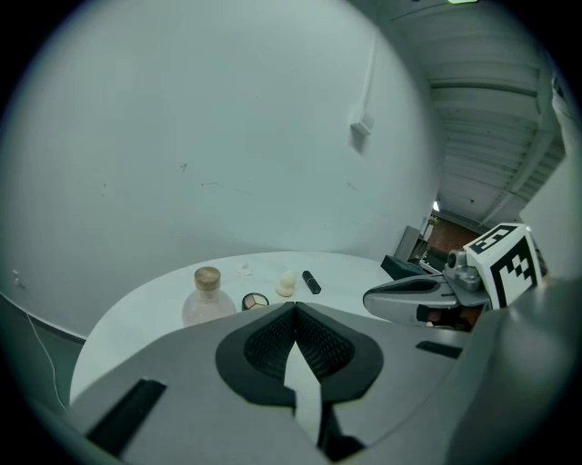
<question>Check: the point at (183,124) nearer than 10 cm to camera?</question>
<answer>no</answer>
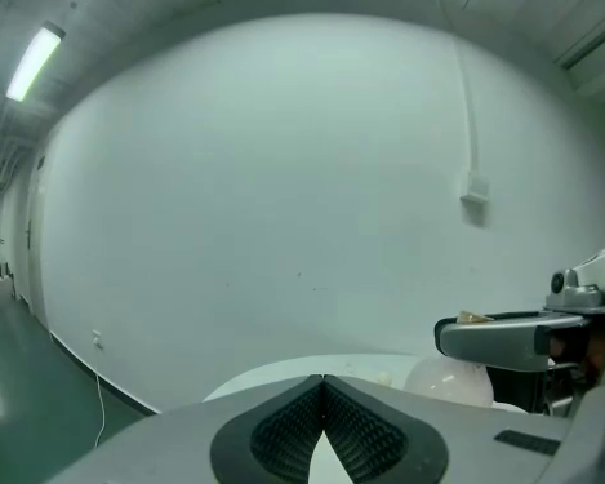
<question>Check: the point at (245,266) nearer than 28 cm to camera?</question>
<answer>no</answer>
